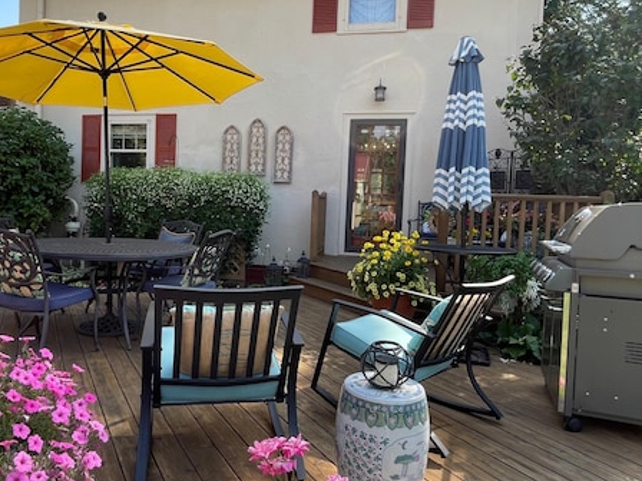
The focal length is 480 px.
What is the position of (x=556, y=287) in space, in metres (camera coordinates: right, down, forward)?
(1.24, 0.24, 2.72)

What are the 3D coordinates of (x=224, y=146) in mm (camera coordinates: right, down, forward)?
(-1517, -1466, 7400)

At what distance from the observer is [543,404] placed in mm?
3180

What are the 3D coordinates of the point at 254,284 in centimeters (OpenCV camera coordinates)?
(-98, 63, 700)

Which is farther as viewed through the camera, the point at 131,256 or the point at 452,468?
the point at 131,256

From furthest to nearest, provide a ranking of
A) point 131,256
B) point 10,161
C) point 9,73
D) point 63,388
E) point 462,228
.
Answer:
point 10,161
point 462,228
point 9,73
point 131,256
point 63,388

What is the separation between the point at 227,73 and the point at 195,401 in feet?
9.58

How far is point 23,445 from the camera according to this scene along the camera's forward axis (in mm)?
1467

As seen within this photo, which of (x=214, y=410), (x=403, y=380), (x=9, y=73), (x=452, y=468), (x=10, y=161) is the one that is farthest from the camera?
(x=10, y=161)

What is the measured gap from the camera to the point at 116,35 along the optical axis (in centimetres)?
361

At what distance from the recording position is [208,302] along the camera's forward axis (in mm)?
1963

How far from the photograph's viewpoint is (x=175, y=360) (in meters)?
2.05

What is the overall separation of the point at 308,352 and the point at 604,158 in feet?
11.9

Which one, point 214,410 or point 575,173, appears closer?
point 214,410

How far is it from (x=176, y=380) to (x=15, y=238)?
1.86 m

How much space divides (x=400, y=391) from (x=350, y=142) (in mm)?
5697

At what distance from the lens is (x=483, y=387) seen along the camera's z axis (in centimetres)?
343

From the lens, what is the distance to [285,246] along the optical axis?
734cm

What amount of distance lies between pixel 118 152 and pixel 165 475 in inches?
264

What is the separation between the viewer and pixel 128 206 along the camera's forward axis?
6.57 metres

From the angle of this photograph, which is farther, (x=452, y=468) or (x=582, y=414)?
(x=582, y=414)

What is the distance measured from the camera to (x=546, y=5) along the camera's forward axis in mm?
13154

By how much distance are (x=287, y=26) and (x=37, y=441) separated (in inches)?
278
